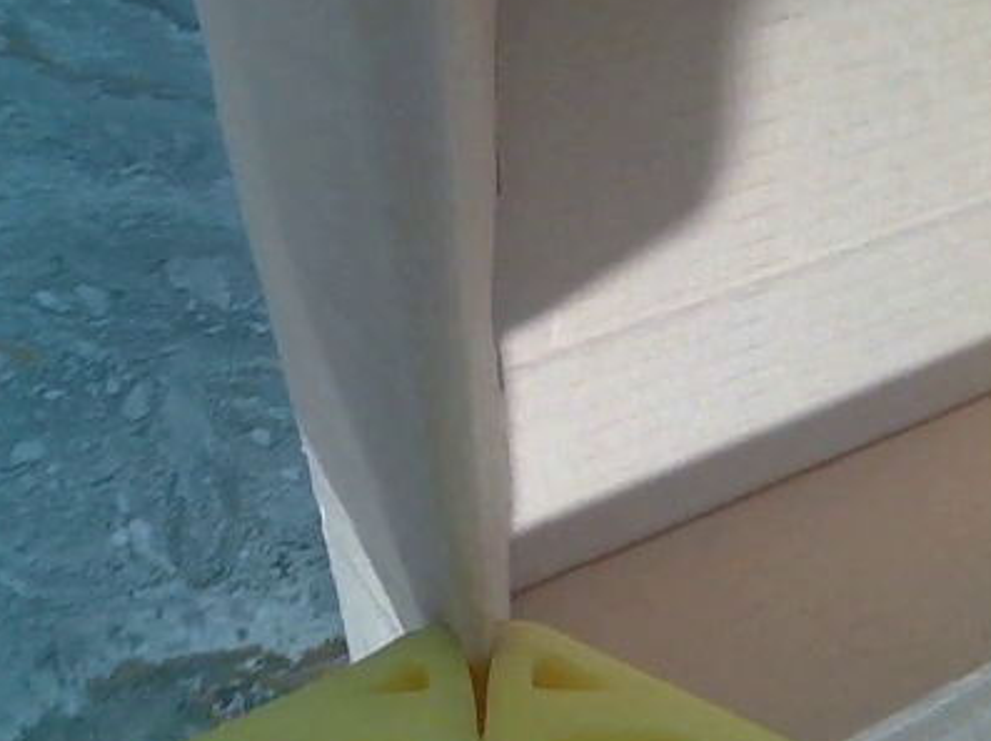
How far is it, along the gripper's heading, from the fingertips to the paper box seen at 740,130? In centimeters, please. 4.9
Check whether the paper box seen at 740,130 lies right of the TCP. yes
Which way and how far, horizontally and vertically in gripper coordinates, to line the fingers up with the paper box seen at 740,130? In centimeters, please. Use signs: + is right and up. 3.2, 4.1
